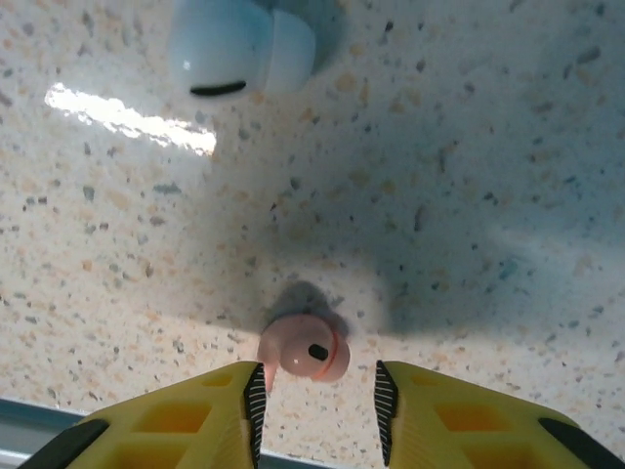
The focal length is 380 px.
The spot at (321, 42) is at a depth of 64 mm.
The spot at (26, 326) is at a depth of 107 mm.
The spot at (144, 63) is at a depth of 67 mm.
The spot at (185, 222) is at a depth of 85 mm.
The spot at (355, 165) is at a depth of 76 mm.
